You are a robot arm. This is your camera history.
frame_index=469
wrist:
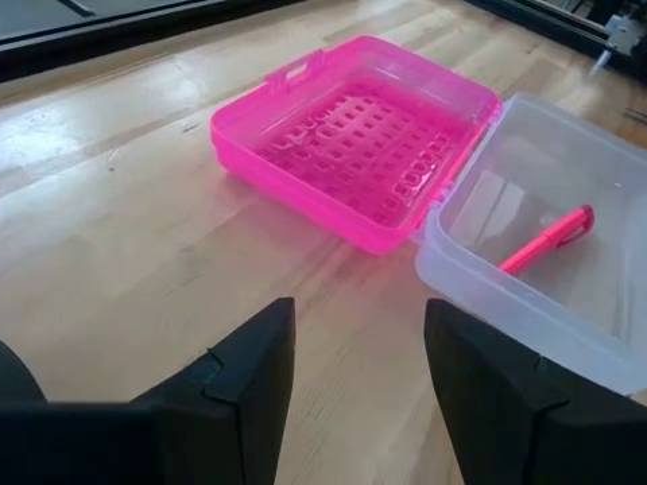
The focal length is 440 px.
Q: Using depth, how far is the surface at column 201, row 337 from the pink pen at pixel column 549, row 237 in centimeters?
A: 20.6
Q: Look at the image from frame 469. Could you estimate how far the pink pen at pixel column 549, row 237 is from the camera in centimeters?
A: 26.0
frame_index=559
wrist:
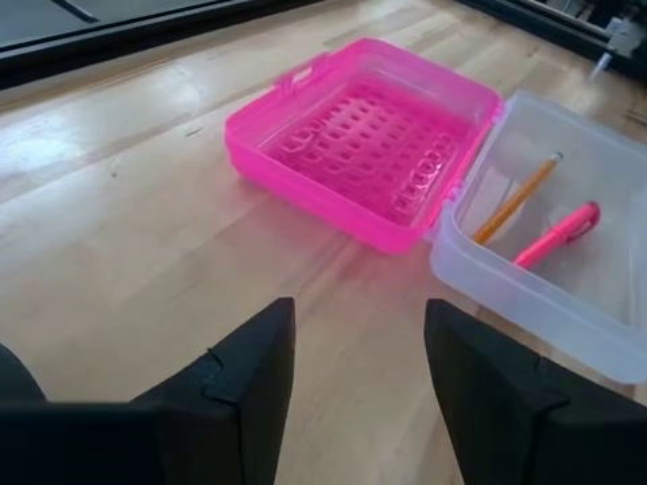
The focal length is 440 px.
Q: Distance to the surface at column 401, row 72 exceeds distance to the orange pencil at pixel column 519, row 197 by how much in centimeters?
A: 8.0
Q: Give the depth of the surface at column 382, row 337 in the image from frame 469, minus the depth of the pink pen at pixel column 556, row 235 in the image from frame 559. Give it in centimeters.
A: -5.6
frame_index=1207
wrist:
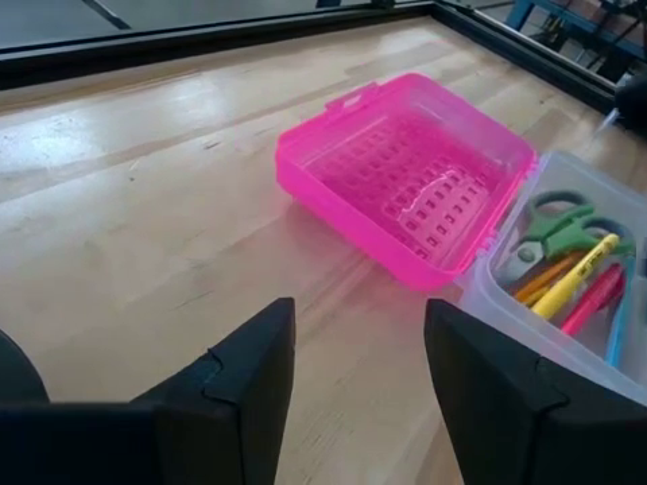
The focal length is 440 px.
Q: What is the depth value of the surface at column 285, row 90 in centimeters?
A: 38.3
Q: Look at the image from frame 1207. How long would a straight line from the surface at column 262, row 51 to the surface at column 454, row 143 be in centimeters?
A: 20.5
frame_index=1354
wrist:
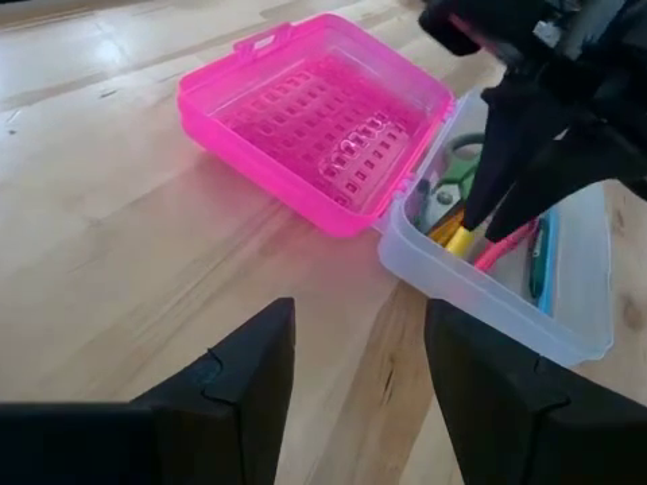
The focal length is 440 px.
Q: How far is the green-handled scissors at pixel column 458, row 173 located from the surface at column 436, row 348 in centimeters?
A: 25.4
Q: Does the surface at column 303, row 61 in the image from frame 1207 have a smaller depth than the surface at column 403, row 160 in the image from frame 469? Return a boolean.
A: False
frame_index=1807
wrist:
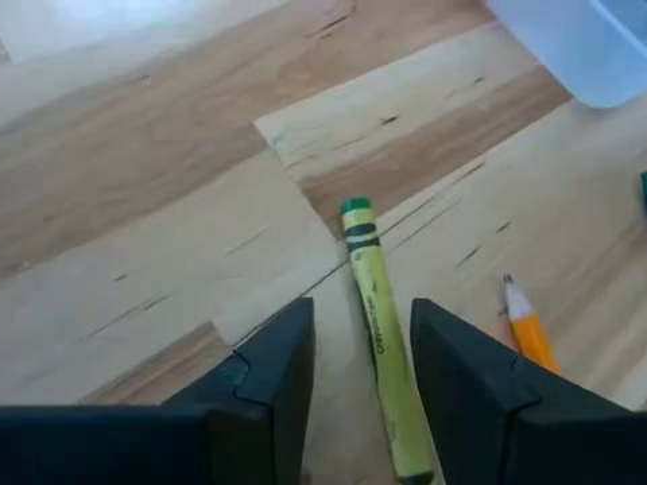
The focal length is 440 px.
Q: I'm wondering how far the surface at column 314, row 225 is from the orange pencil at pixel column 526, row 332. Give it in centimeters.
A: 6.0
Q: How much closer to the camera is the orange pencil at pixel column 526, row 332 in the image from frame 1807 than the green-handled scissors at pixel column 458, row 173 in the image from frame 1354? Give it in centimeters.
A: 21.6
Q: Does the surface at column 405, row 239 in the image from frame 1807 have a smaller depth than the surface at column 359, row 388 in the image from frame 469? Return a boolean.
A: True
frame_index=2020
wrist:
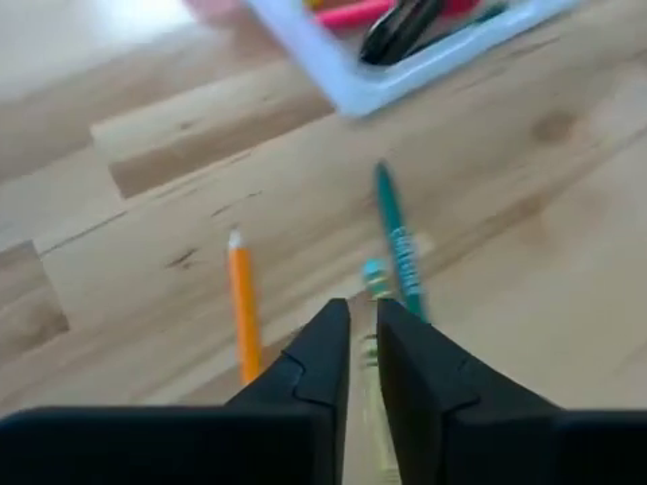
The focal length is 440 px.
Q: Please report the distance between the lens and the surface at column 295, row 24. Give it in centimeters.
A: 23.3
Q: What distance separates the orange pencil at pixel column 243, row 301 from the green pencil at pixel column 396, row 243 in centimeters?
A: 7.4
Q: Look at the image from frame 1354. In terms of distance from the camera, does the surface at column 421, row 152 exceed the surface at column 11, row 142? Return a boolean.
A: True
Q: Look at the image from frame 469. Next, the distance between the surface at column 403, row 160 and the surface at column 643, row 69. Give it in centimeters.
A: 43.9
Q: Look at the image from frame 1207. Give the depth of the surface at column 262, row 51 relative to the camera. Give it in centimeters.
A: 42.4
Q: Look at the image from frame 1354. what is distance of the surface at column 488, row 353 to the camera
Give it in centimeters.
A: 7.5
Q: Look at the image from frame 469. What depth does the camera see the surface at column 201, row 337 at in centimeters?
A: 19.2
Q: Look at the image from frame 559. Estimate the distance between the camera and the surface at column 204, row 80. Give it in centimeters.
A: 34.2
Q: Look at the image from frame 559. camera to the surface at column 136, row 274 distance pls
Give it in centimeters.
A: 21.0
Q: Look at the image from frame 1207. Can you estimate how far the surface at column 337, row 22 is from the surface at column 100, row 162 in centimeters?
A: 36.9
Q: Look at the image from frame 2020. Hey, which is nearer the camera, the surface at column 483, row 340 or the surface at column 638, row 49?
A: surface at column 483, row 340
